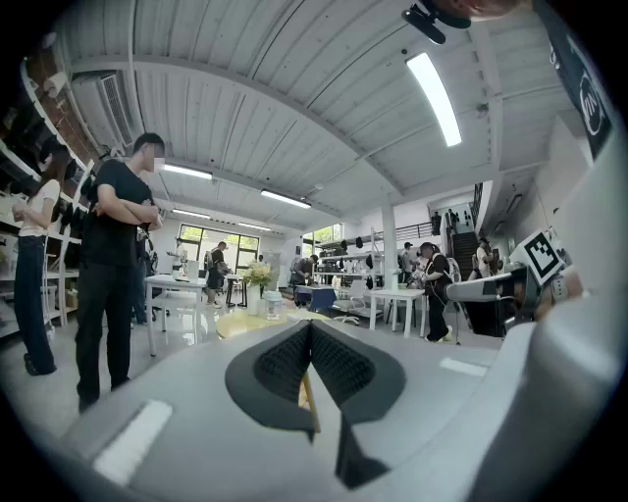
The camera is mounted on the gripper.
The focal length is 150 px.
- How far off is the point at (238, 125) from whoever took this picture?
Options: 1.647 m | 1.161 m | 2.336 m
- 1.647 m
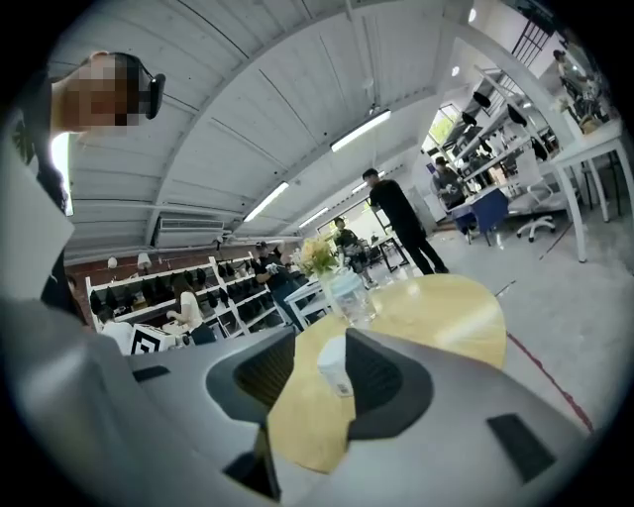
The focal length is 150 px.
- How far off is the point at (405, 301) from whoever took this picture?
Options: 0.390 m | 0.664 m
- 0.390 m
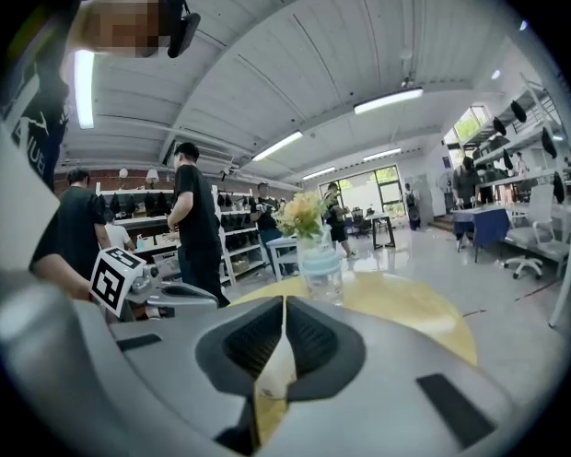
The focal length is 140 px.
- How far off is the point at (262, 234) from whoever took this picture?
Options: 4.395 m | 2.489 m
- 2.489 m
